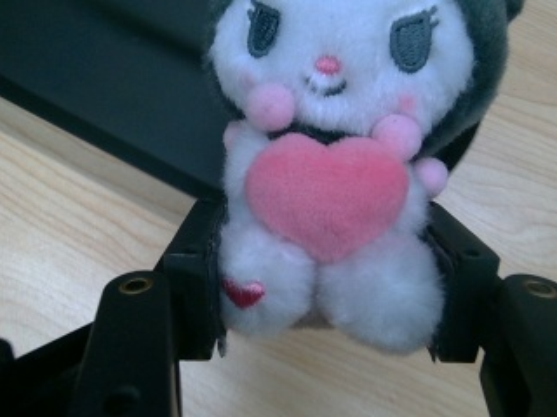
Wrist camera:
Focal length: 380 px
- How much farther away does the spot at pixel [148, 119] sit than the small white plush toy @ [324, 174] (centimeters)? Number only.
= 11.9
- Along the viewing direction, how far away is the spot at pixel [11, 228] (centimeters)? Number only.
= 17.8
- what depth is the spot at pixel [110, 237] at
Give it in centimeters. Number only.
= 17.8
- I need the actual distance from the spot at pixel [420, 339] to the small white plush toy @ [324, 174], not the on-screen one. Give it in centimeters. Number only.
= 3.7
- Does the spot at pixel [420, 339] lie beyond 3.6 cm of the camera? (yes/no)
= yes
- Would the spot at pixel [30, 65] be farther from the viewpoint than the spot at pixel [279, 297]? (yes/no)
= yes
